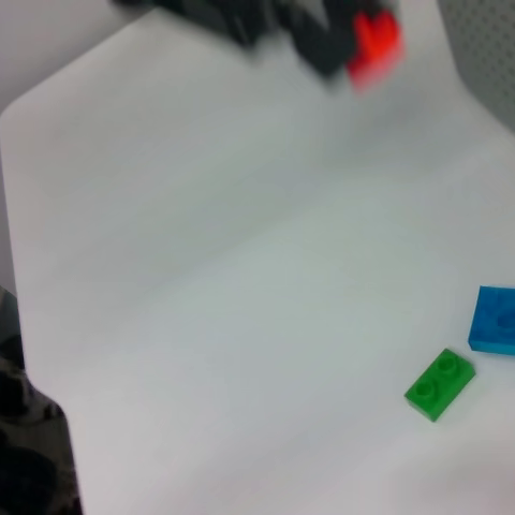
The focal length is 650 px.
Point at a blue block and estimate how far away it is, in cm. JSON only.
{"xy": [512, 317], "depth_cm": 30.3}
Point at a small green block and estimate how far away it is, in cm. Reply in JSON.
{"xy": [450, 372], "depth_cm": 29.7}
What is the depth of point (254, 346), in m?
0.370
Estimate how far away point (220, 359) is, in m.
0.375
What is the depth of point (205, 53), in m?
0.588
